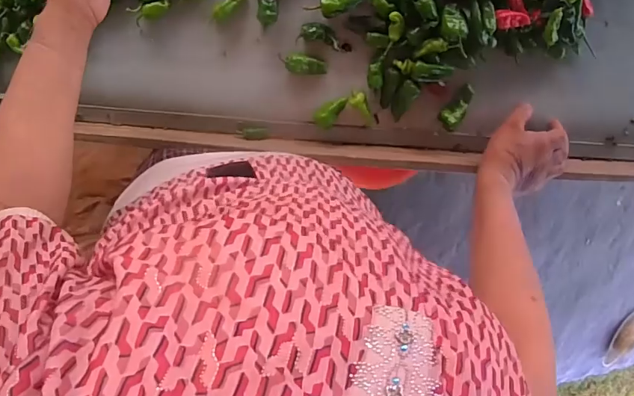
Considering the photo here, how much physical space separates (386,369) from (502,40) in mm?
444

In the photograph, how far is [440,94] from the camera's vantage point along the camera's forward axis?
1.792 feet

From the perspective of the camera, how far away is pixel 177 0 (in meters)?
0.489

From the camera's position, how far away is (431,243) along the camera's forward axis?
5.589 ft

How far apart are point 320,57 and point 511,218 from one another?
292 millimetres

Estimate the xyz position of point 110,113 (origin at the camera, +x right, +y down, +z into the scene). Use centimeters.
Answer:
(-27.2, -10.8, 55.8)

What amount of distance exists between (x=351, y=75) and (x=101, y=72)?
0.322 m

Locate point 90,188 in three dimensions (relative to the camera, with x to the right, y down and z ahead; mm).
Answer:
(-581, -12, 1086)

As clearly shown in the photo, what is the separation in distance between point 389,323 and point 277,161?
0.265 m

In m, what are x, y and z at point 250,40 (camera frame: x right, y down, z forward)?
(-0.075, -0.186, 0.516)

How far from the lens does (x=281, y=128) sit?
0.570 m

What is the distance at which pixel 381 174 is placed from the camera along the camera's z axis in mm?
1125

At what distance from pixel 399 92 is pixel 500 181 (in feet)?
0.537

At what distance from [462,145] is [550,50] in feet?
0.563

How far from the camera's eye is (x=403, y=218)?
1.536m

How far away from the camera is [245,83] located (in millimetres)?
539

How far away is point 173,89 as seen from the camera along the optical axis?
542mm

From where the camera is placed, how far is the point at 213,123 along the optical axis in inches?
22.04
